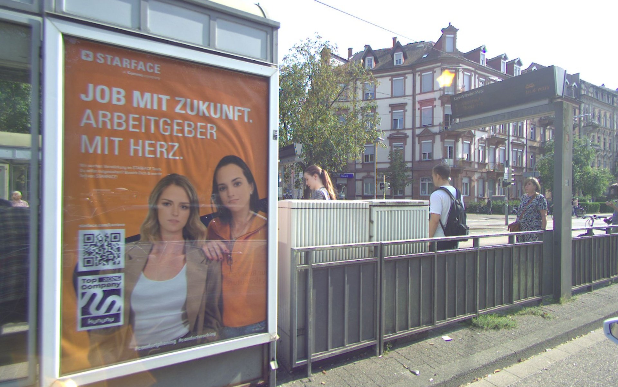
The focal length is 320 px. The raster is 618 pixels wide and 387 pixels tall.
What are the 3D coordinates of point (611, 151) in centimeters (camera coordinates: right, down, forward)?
(5169, -741, 5467)

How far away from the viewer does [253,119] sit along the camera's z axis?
219cm

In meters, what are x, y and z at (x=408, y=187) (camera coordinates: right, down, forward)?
(10.96, -0.90, 35.85)

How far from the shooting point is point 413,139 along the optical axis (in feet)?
116

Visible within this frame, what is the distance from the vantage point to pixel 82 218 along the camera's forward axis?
67.7 inches

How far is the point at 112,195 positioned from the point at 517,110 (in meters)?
5.45

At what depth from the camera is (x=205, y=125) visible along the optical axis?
2026 mm

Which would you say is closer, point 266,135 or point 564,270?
point 266,135

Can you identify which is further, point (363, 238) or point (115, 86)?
point (363, 238)

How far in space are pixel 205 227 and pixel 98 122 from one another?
32.0 inches

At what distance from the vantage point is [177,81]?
1954 mm

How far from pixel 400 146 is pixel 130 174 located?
36654 mm

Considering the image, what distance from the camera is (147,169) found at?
6.14 ft

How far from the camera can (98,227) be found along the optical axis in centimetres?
173

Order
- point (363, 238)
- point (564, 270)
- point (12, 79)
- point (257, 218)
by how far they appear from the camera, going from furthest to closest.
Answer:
point (564, 270) → point (363, 238) → point (257, 218) → point (12, 79)

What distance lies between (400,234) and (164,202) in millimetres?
2135

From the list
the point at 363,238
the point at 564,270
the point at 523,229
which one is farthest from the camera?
the point at 523,229

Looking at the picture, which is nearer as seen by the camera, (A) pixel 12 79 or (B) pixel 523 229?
(A) pixel 12 79

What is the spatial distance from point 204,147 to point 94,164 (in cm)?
60

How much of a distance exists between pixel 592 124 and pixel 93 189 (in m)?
64.9

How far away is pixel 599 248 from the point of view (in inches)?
204

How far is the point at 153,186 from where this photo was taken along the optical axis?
1871 millimetres

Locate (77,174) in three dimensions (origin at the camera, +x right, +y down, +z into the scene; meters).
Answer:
(-1.26, -0.11, 1.71)
